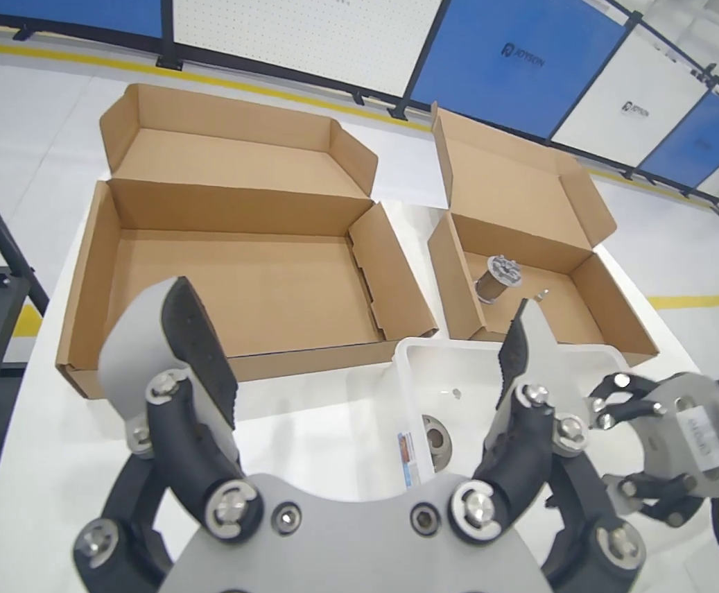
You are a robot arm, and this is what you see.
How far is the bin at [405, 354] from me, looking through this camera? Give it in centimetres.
29.0
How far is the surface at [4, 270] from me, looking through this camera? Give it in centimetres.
46.4
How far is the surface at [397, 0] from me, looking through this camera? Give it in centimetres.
160.9
